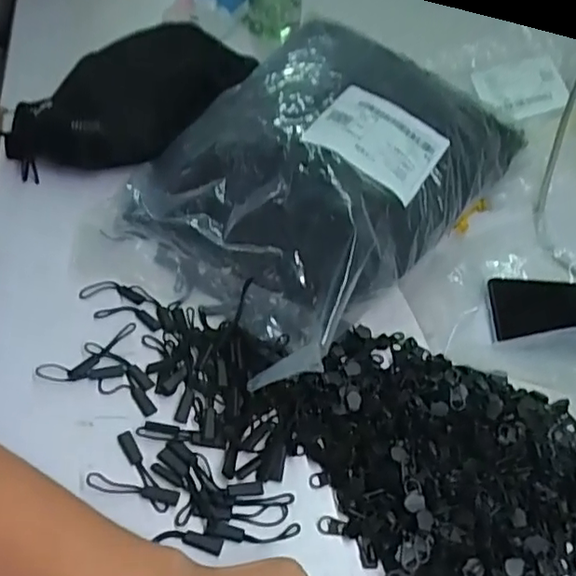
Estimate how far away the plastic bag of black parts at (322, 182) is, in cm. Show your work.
Edges: (504, 122), (254, 385)
Physical size: about 31.9 cm
Size in the image = sqrt((504 - 254)^2 + (385 - 122)^2) = 363 px
Focal length: about 590 px
Depth = focal length * physical size / size in the image = 590 * 31.9 / 363 = 51.8 cm
